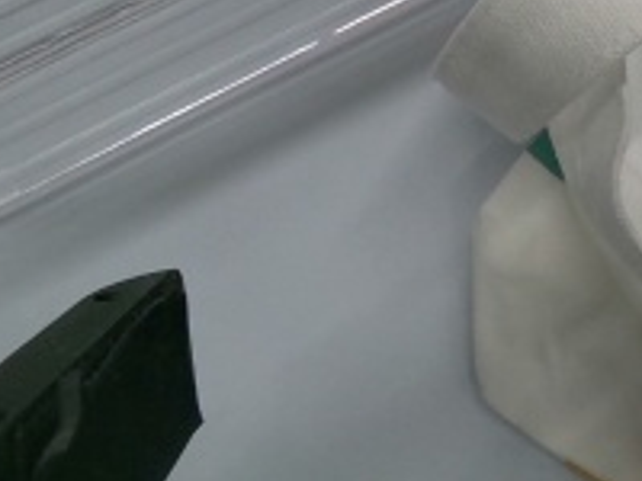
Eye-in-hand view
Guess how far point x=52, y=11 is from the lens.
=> 207 mm
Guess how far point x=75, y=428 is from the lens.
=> 71 mm
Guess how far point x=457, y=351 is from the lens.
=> 195 mm
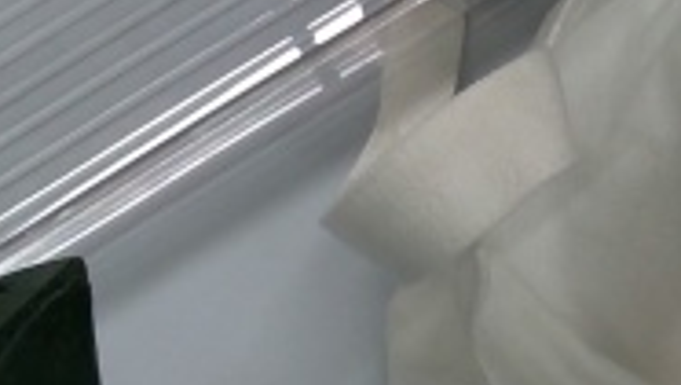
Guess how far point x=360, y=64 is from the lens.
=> 242 mm
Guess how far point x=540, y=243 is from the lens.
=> 218 mm
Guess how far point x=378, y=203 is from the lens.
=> 155 mm
